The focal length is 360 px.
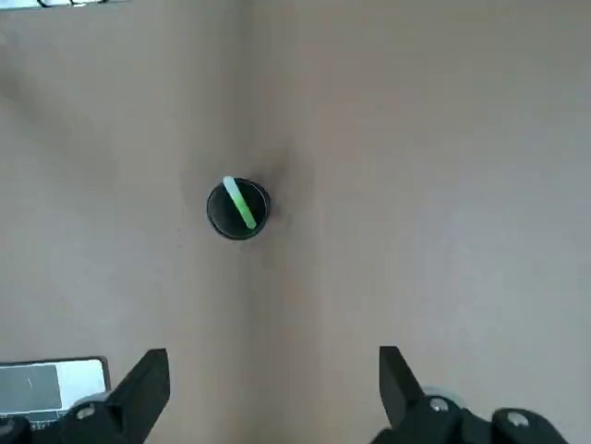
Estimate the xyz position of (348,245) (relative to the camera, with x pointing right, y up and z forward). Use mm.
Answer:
(89, -37, 612)

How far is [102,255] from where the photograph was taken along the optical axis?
2.064 feet

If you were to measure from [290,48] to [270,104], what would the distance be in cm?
9.6

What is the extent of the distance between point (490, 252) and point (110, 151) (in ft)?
2.203

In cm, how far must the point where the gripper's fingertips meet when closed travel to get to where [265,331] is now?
49.8

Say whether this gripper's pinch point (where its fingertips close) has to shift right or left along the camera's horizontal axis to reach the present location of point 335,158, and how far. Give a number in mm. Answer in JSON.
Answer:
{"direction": "right", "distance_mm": 74}

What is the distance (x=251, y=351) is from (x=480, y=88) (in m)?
0.588

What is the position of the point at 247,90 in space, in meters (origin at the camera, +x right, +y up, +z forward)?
(-0.082, 0.221, 0.592)

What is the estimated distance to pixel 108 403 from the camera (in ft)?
0.346

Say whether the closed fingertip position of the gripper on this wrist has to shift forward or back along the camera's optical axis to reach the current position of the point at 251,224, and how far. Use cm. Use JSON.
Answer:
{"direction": "forward", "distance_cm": 35.6}

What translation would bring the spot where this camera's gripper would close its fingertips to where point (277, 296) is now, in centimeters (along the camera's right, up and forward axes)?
(-2.5, -7.2, 47.0)

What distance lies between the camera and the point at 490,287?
609 mm

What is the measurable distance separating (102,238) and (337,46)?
517mm

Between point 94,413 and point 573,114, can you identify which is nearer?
point 94,413

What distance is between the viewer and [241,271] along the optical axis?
0.623 meters

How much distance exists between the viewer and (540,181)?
1.928 ft

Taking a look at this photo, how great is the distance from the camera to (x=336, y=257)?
0.615 metres

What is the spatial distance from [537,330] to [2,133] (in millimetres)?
985

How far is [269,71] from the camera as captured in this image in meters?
0.588

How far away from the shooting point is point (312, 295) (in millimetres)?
623

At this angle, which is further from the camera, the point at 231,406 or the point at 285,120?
the point at 231,406

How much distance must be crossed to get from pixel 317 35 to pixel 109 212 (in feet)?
1.515

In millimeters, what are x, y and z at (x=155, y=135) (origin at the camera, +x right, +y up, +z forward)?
(-240, 150, 605)

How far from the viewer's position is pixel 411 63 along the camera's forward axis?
576 millimetres
